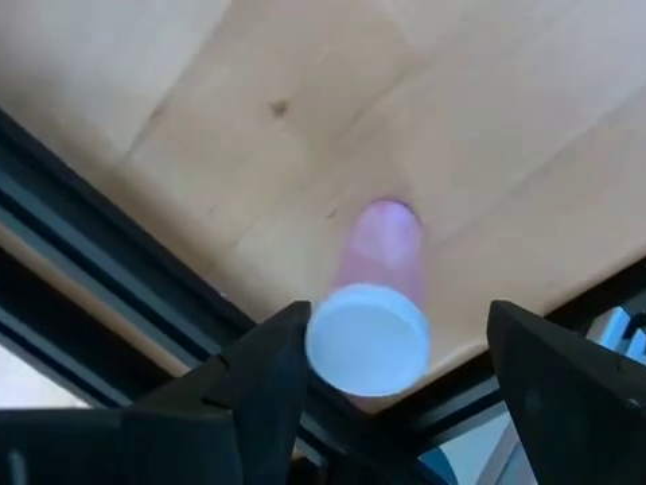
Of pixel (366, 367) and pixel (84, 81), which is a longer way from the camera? Pixel (84, 81)
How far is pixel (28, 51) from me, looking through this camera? 5.7 inches
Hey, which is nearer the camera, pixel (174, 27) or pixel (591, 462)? Pixel (591, 462)
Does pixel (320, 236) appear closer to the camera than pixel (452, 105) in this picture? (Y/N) N
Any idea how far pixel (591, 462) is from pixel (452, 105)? 3.8 inches
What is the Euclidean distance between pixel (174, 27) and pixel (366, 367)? 4.4 inches
